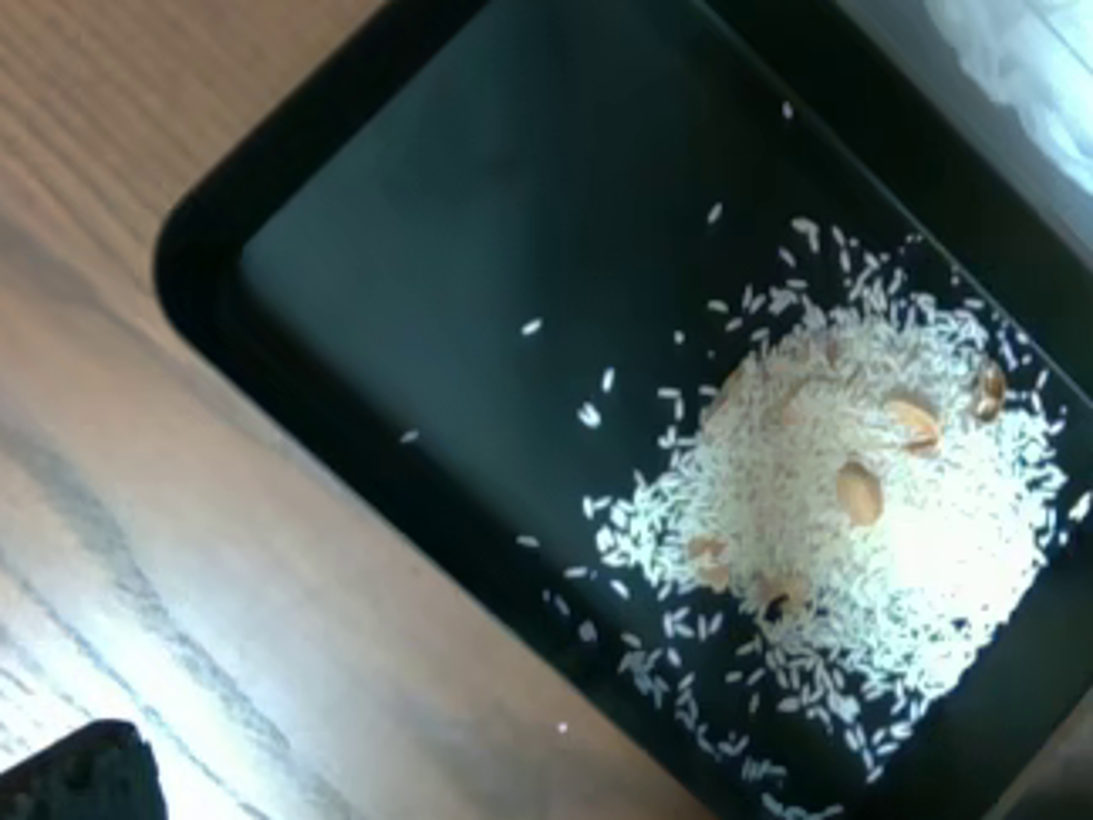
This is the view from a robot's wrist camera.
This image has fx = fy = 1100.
Across the image, toward the white tissue, which way does the black tray at (x=608, y=79) need to go? Left or right? right
Is the width of the black tray at (x=608, y=79) smaller than 30 centimeters? (Y/N) Y
